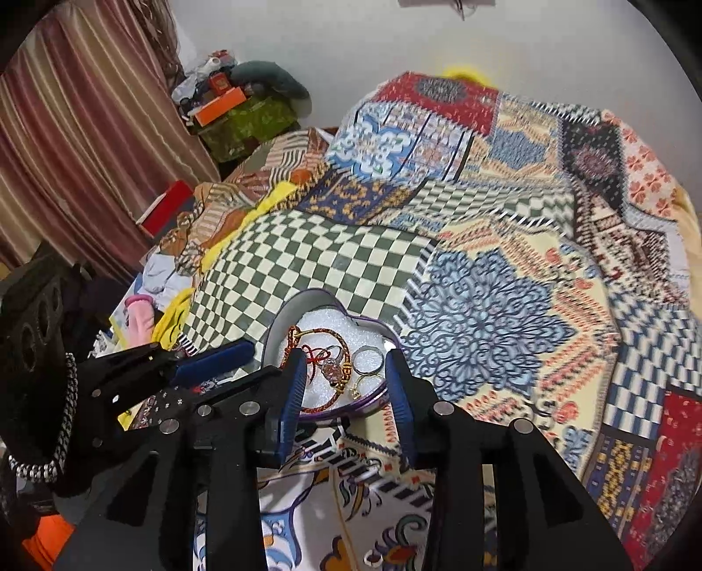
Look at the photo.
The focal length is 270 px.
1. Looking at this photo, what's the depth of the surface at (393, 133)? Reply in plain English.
It's 15.6in away.
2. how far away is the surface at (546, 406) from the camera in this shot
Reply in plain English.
4.5in from the camera.
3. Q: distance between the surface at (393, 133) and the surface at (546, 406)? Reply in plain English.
Roughly 17.2in in a straight line.
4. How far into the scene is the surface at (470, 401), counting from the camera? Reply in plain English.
Somewhere near 5.4in.
